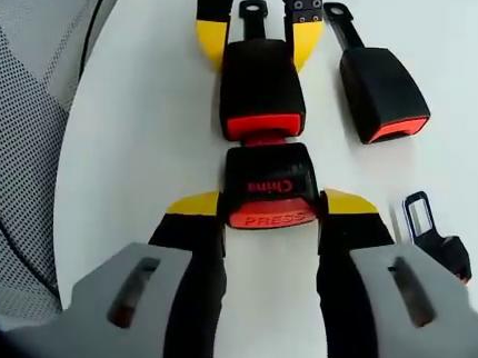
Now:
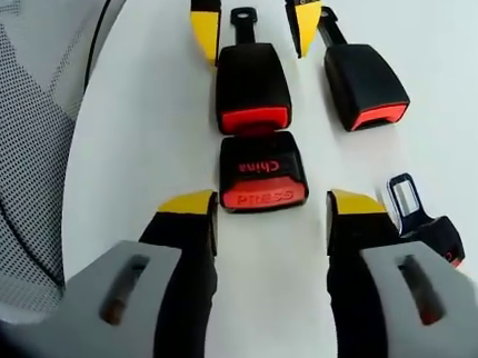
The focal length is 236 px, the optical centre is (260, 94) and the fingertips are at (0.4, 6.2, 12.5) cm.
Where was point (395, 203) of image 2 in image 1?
[409, 222]
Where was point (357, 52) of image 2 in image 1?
[375, 57]
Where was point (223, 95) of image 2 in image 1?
[229, 98]
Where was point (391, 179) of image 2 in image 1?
[407, 197]
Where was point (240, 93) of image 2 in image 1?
[248, 98]
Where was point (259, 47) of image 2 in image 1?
[270, 44]
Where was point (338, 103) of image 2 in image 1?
[355, 113]
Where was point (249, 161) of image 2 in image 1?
[259, 179]
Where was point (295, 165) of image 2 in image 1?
[309, 183]
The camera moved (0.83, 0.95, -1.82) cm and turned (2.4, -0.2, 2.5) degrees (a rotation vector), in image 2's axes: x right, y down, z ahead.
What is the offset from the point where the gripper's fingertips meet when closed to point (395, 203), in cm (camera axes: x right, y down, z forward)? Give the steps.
Match in image 1: (409, 222)
Lens distortion: too large to triangulate
Depth ≈ 13.2 cm
Right of the camera ≈ 9.3 cm
Down from the camera ≈ 7.5 cm
Offset = (right, down, depth) - fingertips = (9.3, 7.5, 13.2) - (0.4, 6.2, 12.5) = (8.9, 1.3, 0.7) cm
Would the fingertips close on that exact spot? no
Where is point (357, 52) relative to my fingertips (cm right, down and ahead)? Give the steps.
Match in image 1: (375, 57)
Lens distortion: too large to triangulate
Depth ≈ 18.7 cm
Right of the camera ≈ 8.2 cm
Down from the camera ≈ -3.6 cm
Offset = (right, down, depth) - fingertips = (8.2, -3.6, 18.7) - (0.4, 6.2, 12.5) = (7.8, -9.8, 6.2) cm
Would the fingertips close on that exact spot? no
